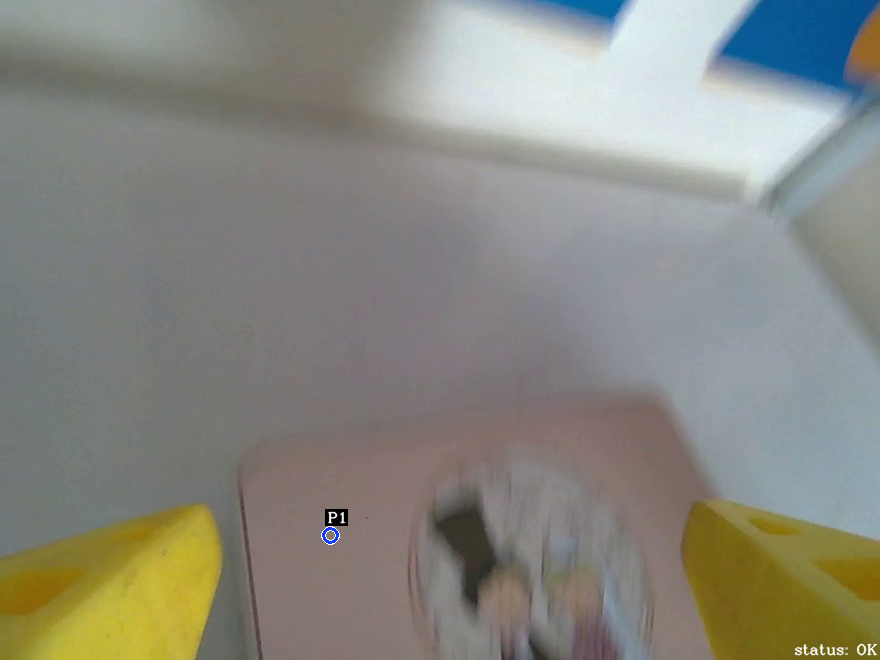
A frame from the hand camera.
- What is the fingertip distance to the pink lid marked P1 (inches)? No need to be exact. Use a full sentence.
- The gap from the gripper tips to the pink lid marked P1 is around 5 in.
